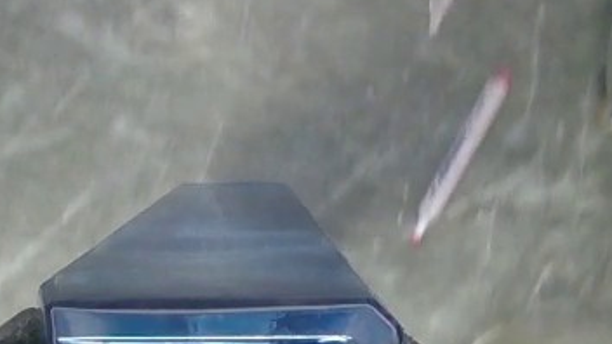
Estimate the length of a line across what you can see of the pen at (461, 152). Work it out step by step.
True size ≈ 11.3 cm
Edge pixels: (412, 240), (507, 71)
Apparent size = √((507 - 412)² + (240 - 71)²) = 194 px
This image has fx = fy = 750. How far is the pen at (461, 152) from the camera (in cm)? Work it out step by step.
Distance from the camera = focal length · true size / apparent size = 750 · 11.3 / 194 = 43.7 cm
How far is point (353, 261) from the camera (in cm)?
44.0
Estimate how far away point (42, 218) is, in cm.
44.5
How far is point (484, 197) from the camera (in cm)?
43.8
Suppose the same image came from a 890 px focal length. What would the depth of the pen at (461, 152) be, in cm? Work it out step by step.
Distance from the camera = focal length · true size / apparent size = 890 · 11.3 / 194 = 51.8 cm
